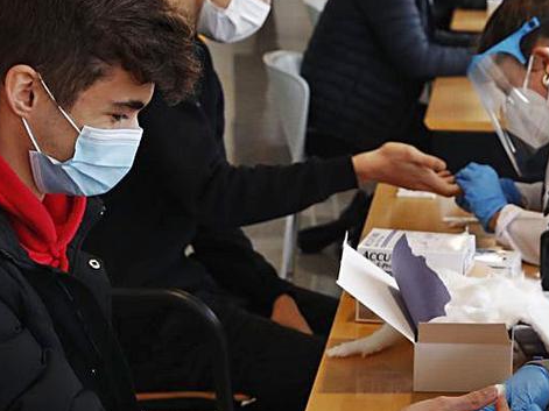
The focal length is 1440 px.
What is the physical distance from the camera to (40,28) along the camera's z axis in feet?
5.44

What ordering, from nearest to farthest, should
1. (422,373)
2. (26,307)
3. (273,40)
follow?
1. (26,307)
2. (422,373)
3. (273,40)

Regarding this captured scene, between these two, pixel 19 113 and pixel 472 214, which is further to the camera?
pixel 472 214

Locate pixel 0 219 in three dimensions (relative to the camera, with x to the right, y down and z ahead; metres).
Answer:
(-0.31, 0.02, 1.66)

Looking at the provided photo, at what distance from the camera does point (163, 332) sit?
8.63ft

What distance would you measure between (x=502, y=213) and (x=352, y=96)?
2104mm

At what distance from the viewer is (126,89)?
172cm

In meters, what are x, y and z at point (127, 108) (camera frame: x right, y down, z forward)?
(-0.18, -0.12, 1.75)

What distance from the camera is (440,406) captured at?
1.74m

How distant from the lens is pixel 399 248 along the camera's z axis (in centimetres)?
217

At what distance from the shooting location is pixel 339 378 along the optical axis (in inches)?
80.9

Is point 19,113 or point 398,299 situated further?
point 398,299

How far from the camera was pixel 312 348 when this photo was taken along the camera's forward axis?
2700 mm

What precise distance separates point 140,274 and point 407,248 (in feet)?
2.57

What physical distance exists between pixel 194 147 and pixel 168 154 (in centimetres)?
5

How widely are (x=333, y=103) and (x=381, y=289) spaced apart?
107 inches

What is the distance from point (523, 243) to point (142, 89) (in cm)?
115

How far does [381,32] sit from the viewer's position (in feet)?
15.7

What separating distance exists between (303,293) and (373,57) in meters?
1.81

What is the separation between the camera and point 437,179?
290cm

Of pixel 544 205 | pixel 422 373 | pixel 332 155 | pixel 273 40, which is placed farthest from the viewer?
pixel 273 40

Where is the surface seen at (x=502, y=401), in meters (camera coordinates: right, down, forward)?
(0.28, 0.24, 1.77)

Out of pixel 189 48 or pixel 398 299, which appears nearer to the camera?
pixel 189 48
